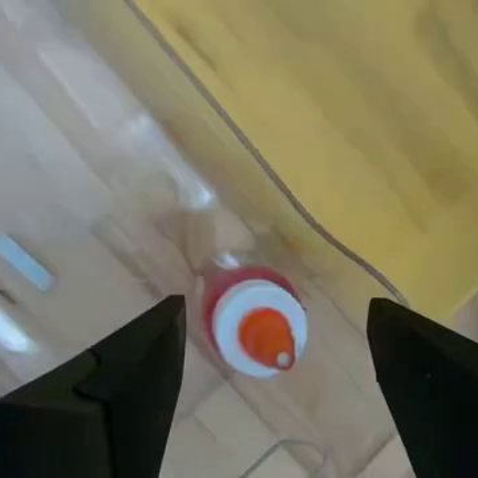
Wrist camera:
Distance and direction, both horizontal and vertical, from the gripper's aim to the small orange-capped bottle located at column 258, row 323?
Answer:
Left: 5 millimeters; down: 9 millimeters.
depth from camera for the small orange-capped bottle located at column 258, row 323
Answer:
Approximately 122 millimeters.
